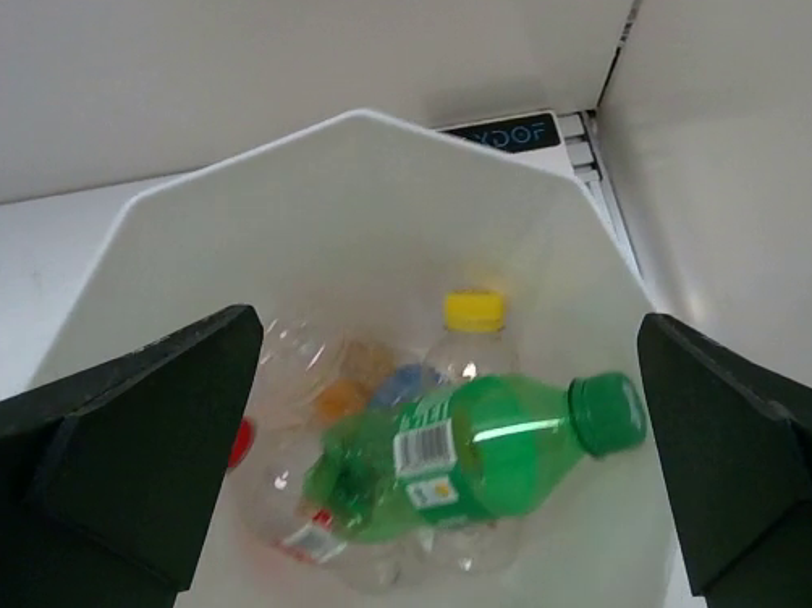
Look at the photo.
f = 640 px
To crop this photo so the green bottle at (479, 450) stays in but the cap at (609, 413) is cut off, which side should I trim from, right or left?
right
Sweeping sideways from the photo's centre, which direction gets you to the edge without ever passing the cap at (609, 413), left or right?
left
